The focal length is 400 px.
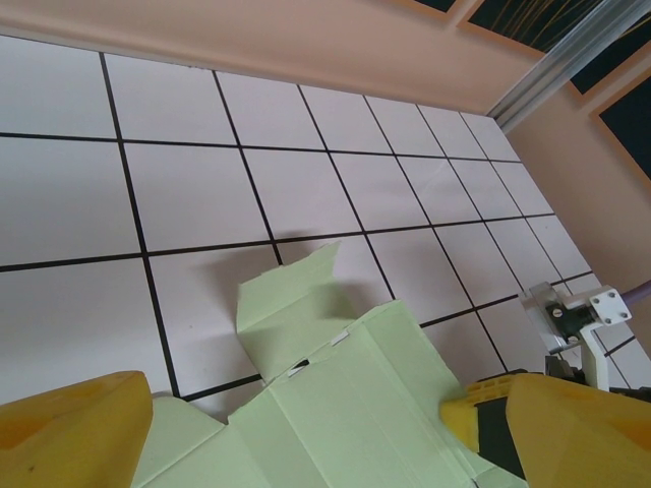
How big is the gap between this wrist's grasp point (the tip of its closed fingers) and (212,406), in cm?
18.0

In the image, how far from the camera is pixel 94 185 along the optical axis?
0.280 metres

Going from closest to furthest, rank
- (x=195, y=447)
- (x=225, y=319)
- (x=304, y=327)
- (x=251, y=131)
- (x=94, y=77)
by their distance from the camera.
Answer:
1. (x=195, y=447)
2. (x=225, y=319)
3. (x=304, y=327)
4. (x=94, y=77)
5. (x=251, y=131)

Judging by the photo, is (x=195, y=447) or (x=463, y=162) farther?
(x=463, y=162)

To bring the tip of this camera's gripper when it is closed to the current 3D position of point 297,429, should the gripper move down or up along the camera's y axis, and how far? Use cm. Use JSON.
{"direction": "down", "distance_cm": 8.7}

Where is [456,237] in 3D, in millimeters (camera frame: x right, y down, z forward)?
(151, -10, 459)

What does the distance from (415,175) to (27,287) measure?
393 millimetres

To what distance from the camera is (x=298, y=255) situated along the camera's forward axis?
0.337 m

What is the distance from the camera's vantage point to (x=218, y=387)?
254 millimetres

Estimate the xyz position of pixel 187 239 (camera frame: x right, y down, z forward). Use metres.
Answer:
(-0.100, -0.005, 0.295)

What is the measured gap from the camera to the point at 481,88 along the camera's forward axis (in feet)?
2.139

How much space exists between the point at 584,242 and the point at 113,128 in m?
0.677

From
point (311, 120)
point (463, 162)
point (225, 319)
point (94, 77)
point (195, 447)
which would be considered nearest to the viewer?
point (195, 447)

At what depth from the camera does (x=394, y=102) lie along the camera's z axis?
54.4 cm

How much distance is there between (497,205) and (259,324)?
395mm

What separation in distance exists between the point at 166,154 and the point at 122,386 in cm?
27.5

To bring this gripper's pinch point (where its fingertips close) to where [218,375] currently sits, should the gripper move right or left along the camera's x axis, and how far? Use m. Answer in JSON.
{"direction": "left", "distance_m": 0.069}

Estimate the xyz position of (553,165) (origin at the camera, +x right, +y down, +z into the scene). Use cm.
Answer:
(39.1, -13.8, 67.7)

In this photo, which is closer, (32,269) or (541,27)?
(32,269)

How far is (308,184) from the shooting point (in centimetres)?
38.5

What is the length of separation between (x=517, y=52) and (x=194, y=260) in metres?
0.584

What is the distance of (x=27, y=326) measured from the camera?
221mm

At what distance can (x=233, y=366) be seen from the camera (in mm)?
265

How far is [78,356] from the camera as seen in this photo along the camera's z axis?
22.5 centimetres

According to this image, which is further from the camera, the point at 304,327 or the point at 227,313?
the point at 304,327

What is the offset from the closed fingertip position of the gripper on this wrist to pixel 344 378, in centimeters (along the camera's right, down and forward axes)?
(1.4, 6.4, 20.5)

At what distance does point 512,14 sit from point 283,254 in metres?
0.472
